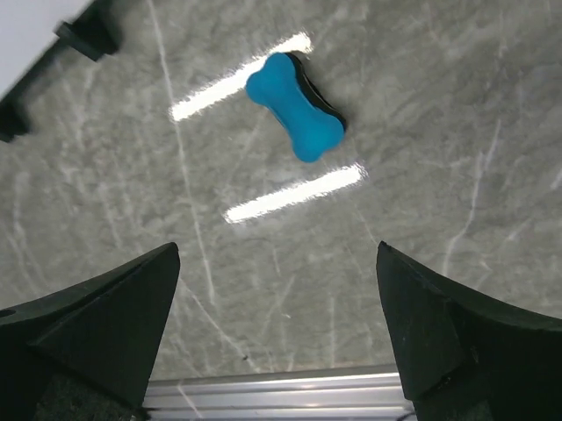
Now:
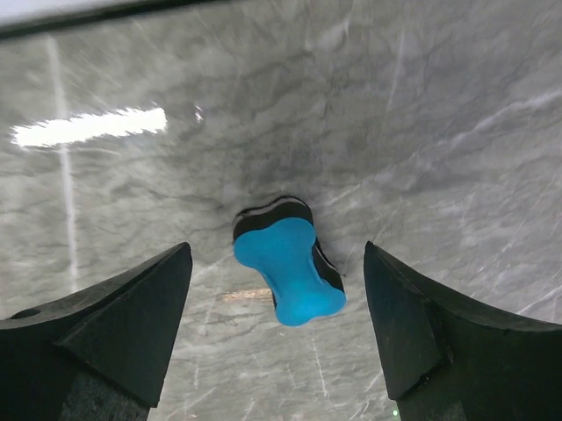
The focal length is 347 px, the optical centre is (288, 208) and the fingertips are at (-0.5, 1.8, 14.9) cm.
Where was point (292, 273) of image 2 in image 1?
[289, 102]
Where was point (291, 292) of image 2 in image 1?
[296, 121]
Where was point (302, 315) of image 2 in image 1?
[313, 147]
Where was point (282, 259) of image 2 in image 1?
[278, 90]
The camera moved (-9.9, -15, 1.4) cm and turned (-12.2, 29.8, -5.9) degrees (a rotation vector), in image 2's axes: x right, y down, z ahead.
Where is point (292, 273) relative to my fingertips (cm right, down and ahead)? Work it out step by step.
In image 1: (289, 102)
Lens distortion: small
With the camera's turn undone = (289, 102) rotated by (12.2, -29.8, 5.9) degrees = (99, -21)
Parallax in y = -21 - 273 = -294 px
Pixels from centre = -21 - 208 = -229 px
Depth = (focal length × move down - pixels from centre × move ahead) / parallax = (347 × (-15) - (-229) × 1.4) / (-294) = (-5205 - (-320.6)) / (-294) = -4884.4 / (-294) = 16.6 cm
Right of the camera = (x - centre x) × depth / focal length = (292 - 288) × 16.6 / 347 = 0.2 cm
Down from the camera = (y - centre y) × depth / focal length = (273 - 208) × 16.6 / 347 = 3.1 cm
From the fingertips = (right, down, depth) - fingertips = (0.2, 3.1, 16.6) - (-0.5, 1.8, 14.9) = (0.7, 1.3, 1.7) cm
Between the fingers? no
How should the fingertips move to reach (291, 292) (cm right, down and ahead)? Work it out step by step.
In image 1: (296, 121)
Lens distortion: small
With the camera's turn undone = (296, 121) rotated by (12.2, -29.8, 5.9) degrees = (107, 7)
Parallax in y = 7 - 292 = -285 px
Pixels from centre = 7 - 208 = -201 px
Depth = (focal length × move down - pixels from centre × move ahead) / parallax = (347 × (-15) - (-201) × 1.4) / (-285) = (-5205 - (-281.4)) / (-285) = -4923.6 / (-285) = 17.3 cm
Right of the camera = (x - centre x) × depth / focal length = (291 - 288) × 17.3 / 347 = 0.1 cm
Down from the camera = (y - centre y) × depth / focal length = (292 - 208) × 17.3 / 347 = 4.2 cm
From the fingertips = (right, down, depth) - fingertips = (0.1, 4.2, 17.3) - (-0.5, 1.8, 14.9) = (0.6, 2.4, 2.4) cm
Between the fingers? no
